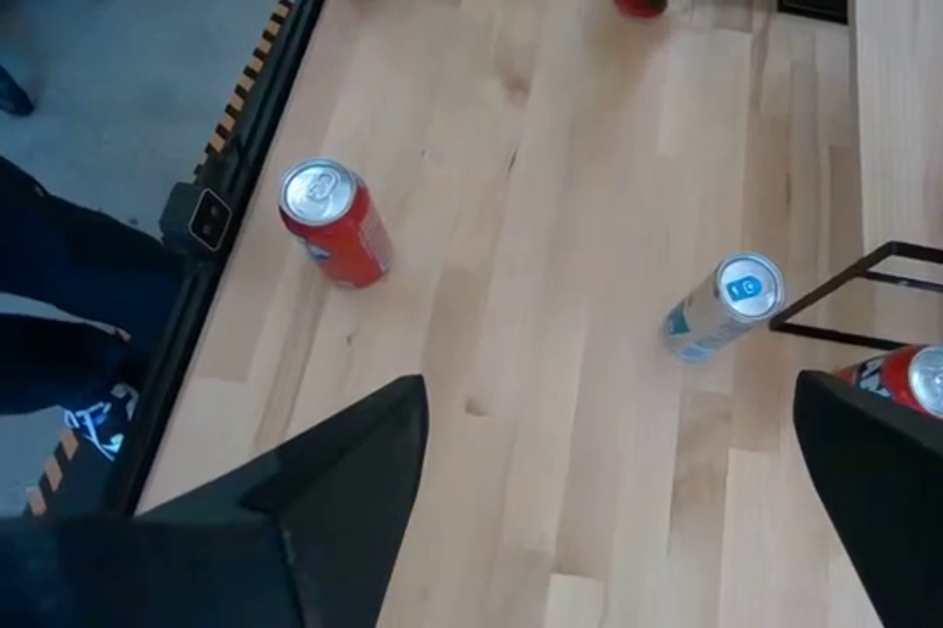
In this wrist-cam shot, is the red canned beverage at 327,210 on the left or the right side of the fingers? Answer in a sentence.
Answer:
Aligning the TCP with the red canned beverage at 327,210 requires a shift to the left.
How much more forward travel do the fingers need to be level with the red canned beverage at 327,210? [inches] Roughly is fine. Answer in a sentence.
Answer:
The forward distance from the fingertips along the approach axis to the red canned beverage at 327,210 is 12 inches.
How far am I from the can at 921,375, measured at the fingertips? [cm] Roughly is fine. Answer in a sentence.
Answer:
Measured at the fingertips, my distance to the can at 921,375 is 40 centimeters.
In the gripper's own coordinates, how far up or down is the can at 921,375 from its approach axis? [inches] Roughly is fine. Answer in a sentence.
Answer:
The TCP, moving up or down in gripper coordinates to center on the can at 921,375, needs to go 5 inches down.
